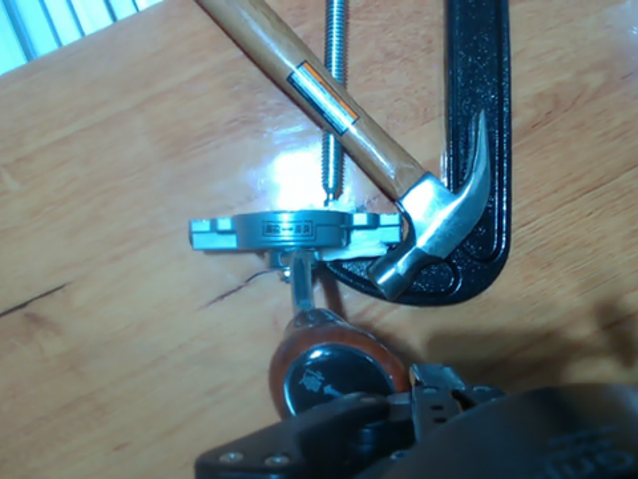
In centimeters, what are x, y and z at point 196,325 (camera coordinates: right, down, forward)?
(-9.2, 6.4, 45.4)

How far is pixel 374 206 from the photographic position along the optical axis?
44.8 centimetres

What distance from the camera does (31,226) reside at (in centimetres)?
46.3

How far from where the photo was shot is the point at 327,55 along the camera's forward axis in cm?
43.2

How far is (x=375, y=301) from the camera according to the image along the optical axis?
0.447 meters

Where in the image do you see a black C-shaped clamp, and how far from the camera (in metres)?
[465,83], 0.430 metres

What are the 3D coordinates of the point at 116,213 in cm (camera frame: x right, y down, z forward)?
(-15.3, -2.0, 45.9)

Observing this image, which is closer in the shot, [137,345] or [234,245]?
[234,245]

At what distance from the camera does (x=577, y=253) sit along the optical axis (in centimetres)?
43.9

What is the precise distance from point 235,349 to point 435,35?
0.278 m

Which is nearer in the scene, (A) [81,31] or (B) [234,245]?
(B) [234,245]

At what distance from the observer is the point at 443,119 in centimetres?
44.7

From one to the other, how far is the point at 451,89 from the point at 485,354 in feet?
0.640

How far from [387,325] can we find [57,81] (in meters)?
0.310

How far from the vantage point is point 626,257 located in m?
0.437

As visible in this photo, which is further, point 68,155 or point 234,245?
point 68,155

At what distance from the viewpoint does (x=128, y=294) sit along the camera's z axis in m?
0.457

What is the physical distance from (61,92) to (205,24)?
12.1 centimetres

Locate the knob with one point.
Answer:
[330,377]
